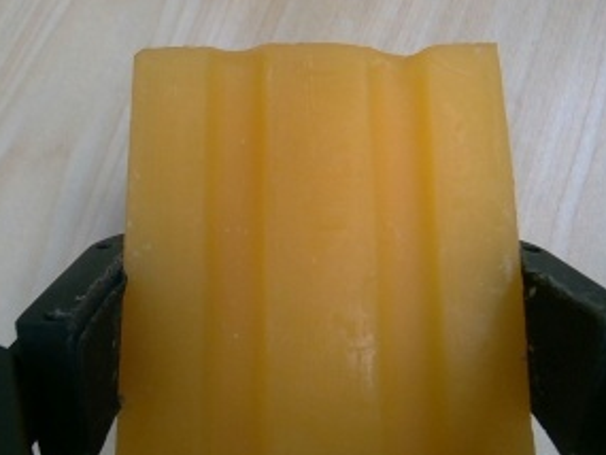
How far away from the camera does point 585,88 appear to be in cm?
15.2

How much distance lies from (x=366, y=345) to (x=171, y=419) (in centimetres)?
3.4

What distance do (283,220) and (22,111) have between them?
0.127 metres

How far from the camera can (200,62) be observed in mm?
83

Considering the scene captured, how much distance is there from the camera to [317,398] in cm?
7.4

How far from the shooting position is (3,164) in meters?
0.150

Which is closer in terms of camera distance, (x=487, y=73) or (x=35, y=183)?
(x=487, y=73)

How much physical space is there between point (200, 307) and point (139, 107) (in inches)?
1.49

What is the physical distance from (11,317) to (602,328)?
0.506ft

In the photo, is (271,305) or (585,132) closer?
(271,305)

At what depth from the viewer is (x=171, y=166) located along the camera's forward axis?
3.14 inches

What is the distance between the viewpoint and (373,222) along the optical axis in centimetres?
7.9

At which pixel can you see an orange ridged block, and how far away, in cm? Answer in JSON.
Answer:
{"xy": [320, 190], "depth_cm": 7.8}

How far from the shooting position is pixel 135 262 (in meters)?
0.078

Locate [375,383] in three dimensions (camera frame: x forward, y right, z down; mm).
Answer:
(75, 12, 25)

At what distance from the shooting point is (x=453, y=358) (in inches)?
3.04

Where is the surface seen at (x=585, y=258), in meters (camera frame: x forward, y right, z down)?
(0.143, 0.084, 0.009)
